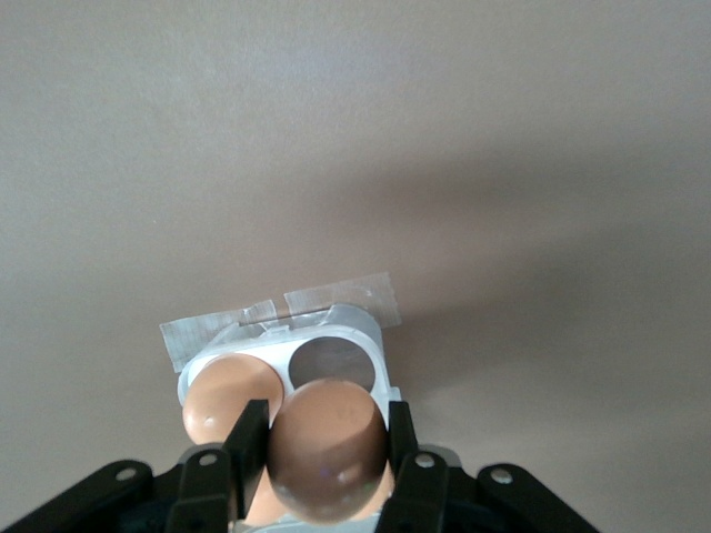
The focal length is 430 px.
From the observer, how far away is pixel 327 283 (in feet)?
0.719

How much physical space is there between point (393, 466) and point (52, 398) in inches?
9.07

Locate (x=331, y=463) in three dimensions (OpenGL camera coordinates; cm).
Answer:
(-0.8, -5.9, -12.9)

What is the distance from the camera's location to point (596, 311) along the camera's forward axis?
216mm

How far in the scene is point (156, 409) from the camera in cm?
25.0

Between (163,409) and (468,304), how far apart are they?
18.3 centimetres

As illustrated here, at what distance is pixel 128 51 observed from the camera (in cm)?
19.3

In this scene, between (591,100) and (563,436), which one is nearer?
(591,100)

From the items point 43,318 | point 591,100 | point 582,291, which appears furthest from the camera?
point 43,318

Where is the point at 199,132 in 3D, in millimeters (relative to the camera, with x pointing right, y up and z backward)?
(-75, 64, -202)

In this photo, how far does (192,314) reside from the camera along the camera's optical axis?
0.755 feet

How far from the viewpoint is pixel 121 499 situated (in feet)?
0.328

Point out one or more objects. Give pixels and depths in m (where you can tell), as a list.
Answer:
- orange-brown egg [326,441]: 0.132 m
- clear box [358,322]

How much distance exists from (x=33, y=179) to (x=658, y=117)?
0.298 m

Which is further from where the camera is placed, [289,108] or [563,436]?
[563,436]

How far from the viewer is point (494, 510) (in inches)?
3.94

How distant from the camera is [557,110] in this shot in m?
0.189

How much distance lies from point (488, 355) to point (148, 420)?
199mm
